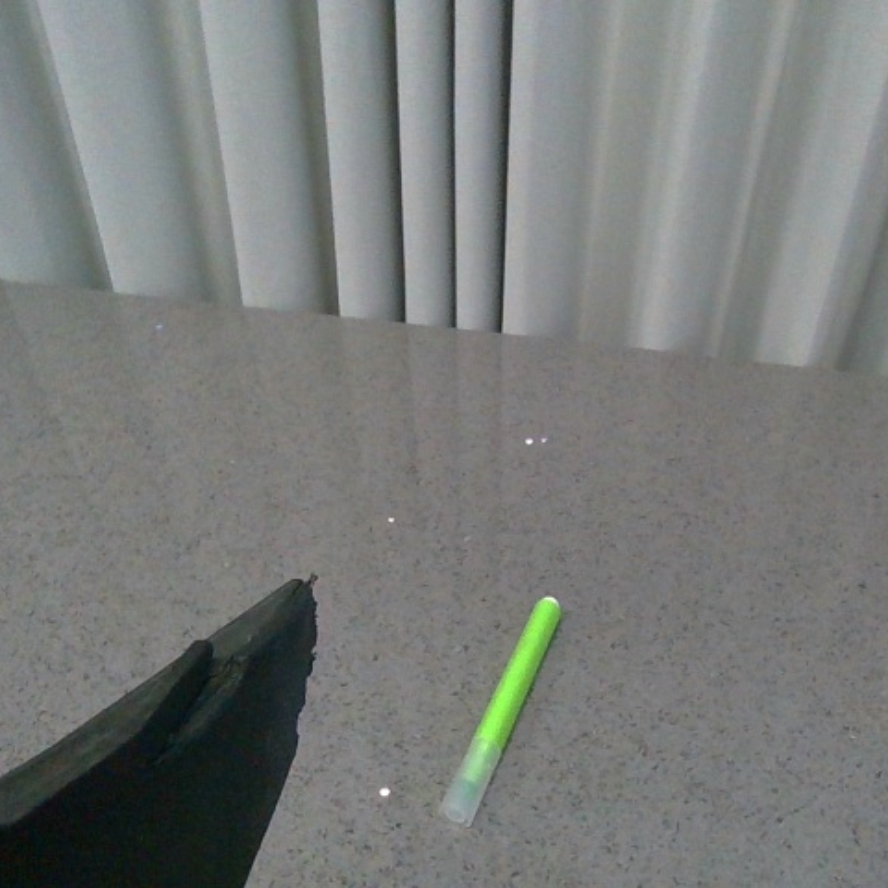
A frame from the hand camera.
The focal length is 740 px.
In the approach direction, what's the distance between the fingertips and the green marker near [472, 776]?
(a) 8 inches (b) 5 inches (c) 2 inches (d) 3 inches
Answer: (b)
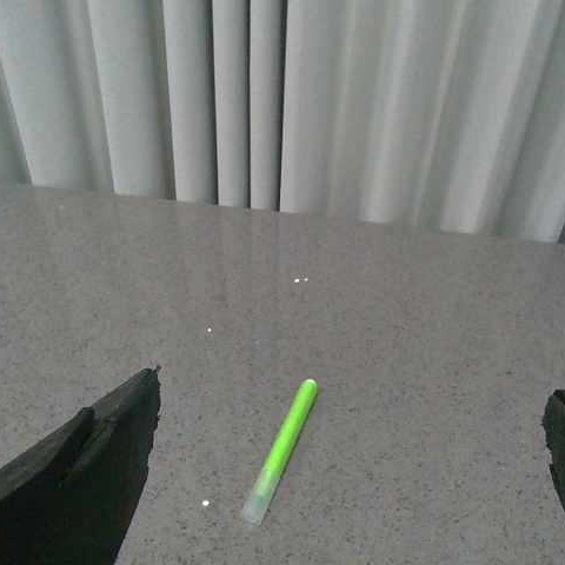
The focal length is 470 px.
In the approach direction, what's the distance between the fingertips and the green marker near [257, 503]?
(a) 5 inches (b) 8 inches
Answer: (a)
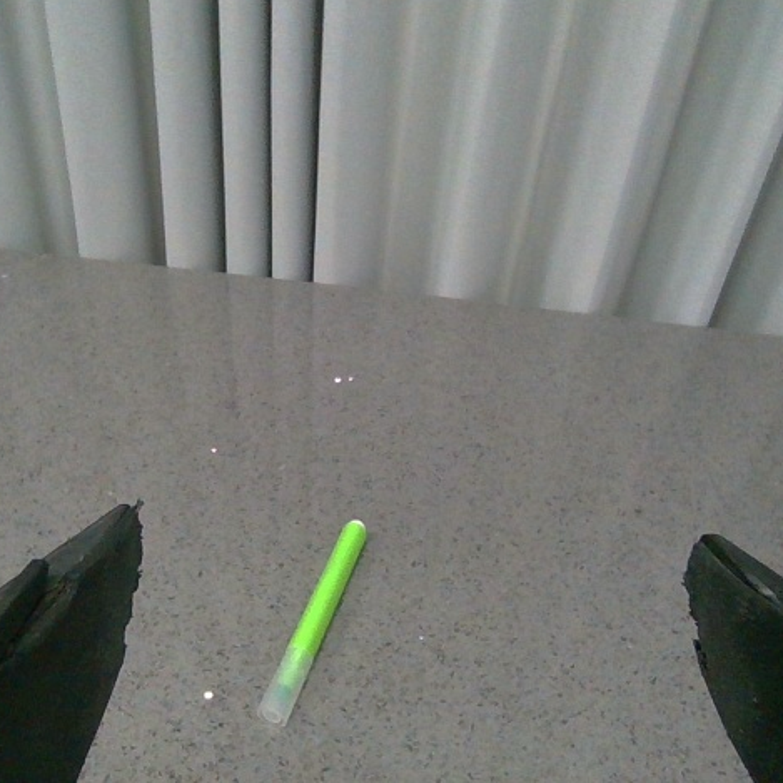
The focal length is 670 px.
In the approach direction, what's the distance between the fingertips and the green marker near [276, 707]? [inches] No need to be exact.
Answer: 5 inches.
